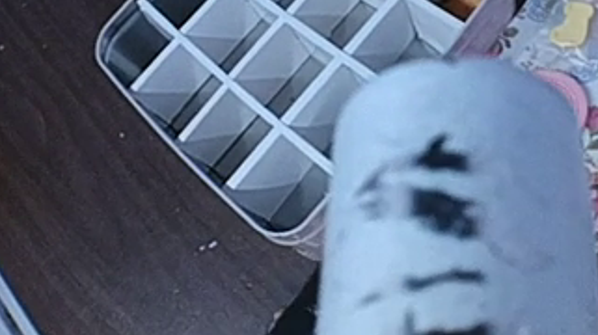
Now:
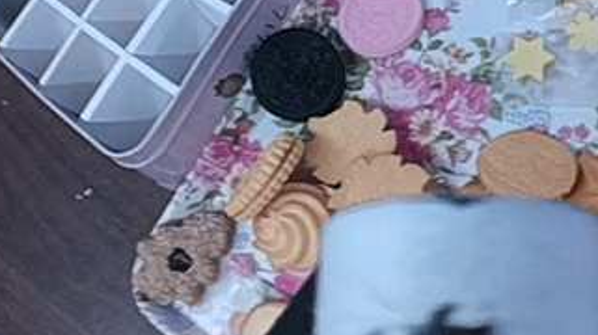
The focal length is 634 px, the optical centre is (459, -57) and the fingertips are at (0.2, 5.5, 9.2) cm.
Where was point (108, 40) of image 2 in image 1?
[260, 105]
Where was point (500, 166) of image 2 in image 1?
out of view
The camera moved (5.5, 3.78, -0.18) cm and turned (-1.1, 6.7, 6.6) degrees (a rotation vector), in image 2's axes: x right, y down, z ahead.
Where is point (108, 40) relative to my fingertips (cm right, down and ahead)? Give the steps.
Same point in image 1: (260, 105)
Lens distortion: too large to triangulate
Estimated depth: about 28.1 cm
Right of the camera: about -17.6 cm
Down from the camera: about 4.8 cm
Offset = (right, down, depth) - fingertips = (-17.6, 4.8, 28.1) - (0.2, 5.5, 9.2) = (-17.8, -0.7, 18.9) cm
Would the fingertips close on that exact spot? no
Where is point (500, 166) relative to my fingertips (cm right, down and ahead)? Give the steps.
Same point in image 1: out of view, so can't triangulate
Estimated depth: about 25.7 cm
Right of the camera: about 1.7 cm
Down from the camera: about 9.5 cm
Offset = (right, down, depth) - fingertips = (1.7, 9.5, 25.7) - (0.2, 5.5, 9.2) = (1.5, 4.0, 16.5) cm
Would the fingertips close on that exact spot? no
